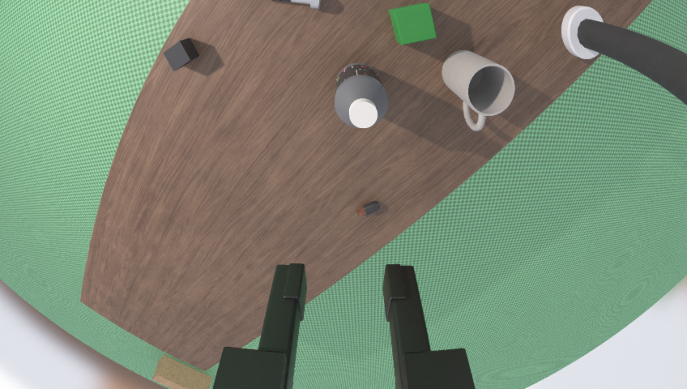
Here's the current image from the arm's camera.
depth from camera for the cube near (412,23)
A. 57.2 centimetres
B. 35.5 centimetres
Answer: B. 35.5 centimetres
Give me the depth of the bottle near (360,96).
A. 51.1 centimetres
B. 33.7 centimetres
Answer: B. 33.7 centimetres
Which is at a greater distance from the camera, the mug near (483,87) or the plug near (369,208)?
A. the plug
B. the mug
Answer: A. the plug
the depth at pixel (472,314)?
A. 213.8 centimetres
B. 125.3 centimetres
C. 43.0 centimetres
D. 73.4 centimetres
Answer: A. 213.8 centimetres
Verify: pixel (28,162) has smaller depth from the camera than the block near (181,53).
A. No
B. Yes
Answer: A. No
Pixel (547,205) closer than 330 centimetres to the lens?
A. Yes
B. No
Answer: A. Yes
